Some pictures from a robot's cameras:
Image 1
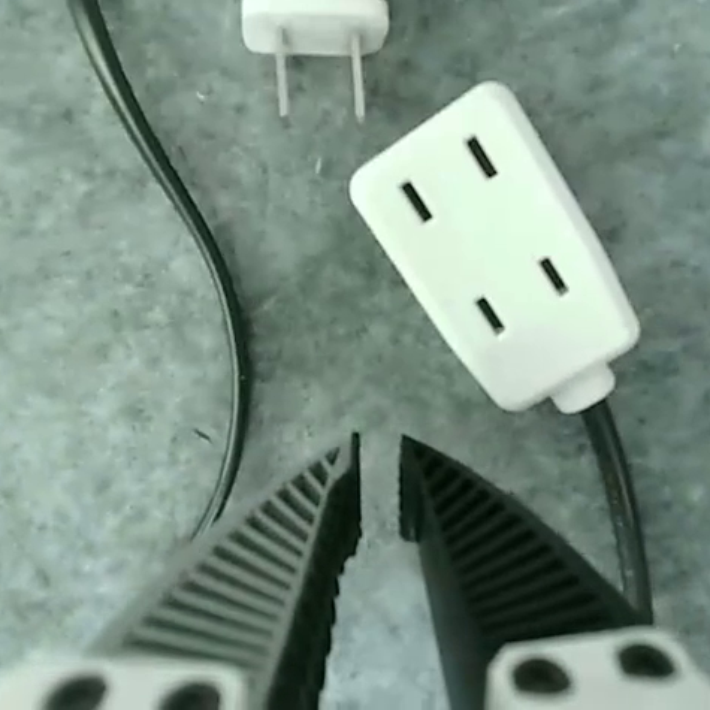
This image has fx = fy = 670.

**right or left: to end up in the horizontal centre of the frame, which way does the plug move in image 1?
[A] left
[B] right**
[A] left

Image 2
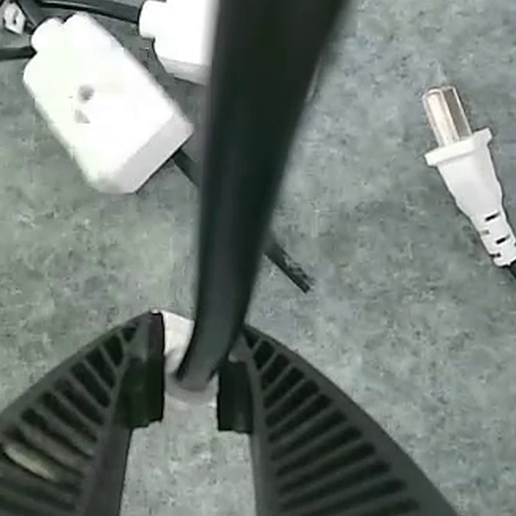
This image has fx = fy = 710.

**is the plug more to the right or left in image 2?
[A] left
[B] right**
[A] left

